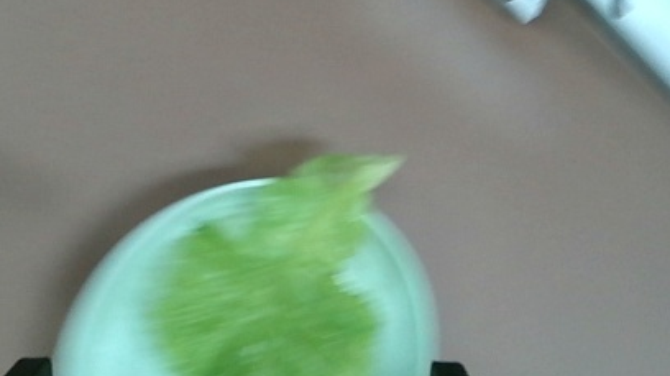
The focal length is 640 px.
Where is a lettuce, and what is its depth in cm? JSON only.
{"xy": [266, 339], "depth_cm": 32.6}
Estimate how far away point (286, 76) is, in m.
0.34
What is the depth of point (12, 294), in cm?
29.7
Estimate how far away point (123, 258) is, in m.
0.29
